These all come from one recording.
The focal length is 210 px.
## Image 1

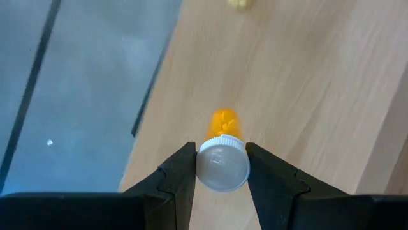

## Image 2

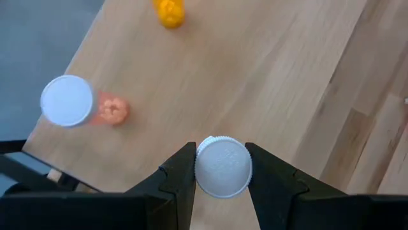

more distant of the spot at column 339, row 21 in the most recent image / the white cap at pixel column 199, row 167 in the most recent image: the spot at column 339, row 21 in the most recent image
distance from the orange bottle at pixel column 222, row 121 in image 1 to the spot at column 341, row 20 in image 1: 130 millimeters
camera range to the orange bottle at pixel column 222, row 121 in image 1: 135 millimeters
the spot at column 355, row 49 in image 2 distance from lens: 318 millimeters
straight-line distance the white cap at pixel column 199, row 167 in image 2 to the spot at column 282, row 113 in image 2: 102 millimeters
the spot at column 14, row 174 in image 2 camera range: 129 millimeters
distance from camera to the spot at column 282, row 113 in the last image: 162 millimeters
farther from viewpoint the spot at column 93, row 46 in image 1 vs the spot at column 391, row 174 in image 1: the spot at column 93, row 46 in image 1
